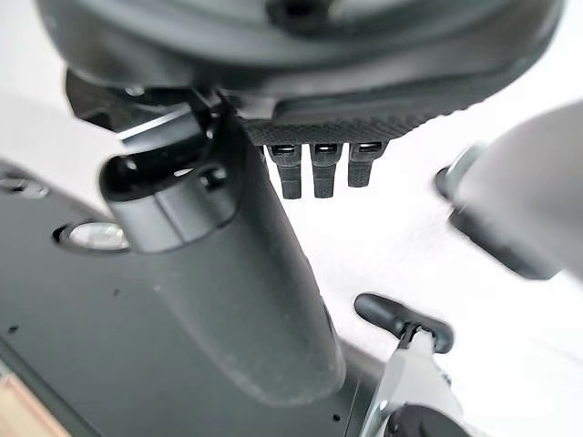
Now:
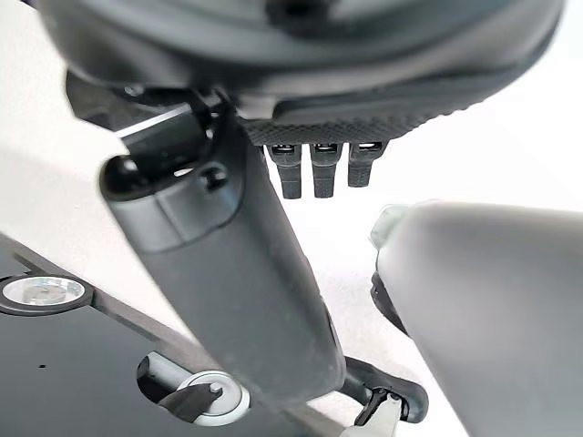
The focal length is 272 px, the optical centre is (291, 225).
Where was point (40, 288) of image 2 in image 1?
[103, 232]
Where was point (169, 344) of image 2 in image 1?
hidden
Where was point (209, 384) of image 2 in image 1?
hidden
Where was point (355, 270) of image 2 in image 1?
[389, 219]
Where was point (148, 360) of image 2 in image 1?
hidden
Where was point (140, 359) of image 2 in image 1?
hidden
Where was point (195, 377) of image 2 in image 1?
hidden
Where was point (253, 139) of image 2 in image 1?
on the gripper
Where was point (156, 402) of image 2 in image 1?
hidden
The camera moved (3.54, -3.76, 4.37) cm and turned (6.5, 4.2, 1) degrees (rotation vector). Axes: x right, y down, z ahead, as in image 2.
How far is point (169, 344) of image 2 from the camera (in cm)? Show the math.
In image 1: hidden, so can't triangulate
Depth by eye ≈ 60.5 cm
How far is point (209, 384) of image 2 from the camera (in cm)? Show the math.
In image 1: hidden, so can't triangulate
Depth by eye ≈ 53.1 cm
